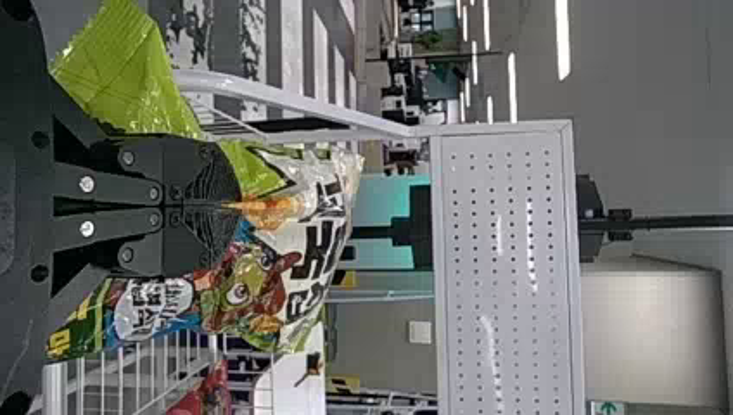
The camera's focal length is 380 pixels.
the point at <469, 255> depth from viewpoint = 539 mm
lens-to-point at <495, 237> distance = 537 mm
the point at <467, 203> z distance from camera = 543 mm
